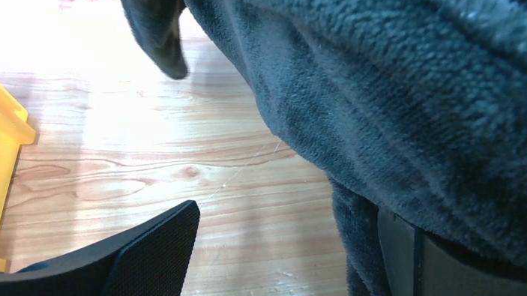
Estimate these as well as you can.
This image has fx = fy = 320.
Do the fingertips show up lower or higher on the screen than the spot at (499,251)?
In the image, the fingertips appear higher than the spot at (499,251).
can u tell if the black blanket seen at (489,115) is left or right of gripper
Easy: right.
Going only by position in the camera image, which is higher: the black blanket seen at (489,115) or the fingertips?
In the camera image, the black blanket seen at (489,115) appears higher than the fingertips.
